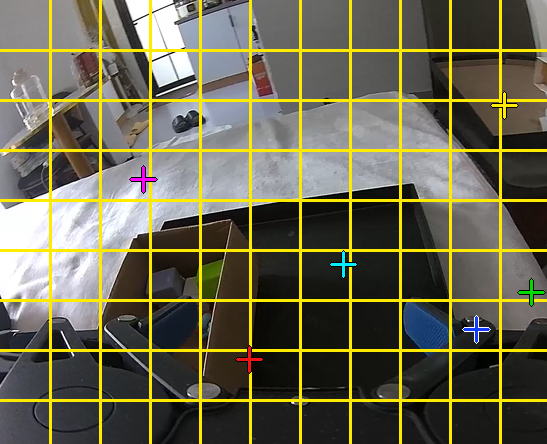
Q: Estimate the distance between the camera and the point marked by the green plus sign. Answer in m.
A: Roughly 0.265 m.
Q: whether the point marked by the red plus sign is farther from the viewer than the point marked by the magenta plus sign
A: nope
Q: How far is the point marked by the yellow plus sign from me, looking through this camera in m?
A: Roughly 0.526 m.
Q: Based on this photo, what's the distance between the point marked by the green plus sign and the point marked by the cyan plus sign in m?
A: Looks like 0.232 m.
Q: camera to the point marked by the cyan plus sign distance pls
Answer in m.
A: Around 0.380 m.
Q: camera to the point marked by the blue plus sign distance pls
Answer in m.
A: Looks like 0.074 m.
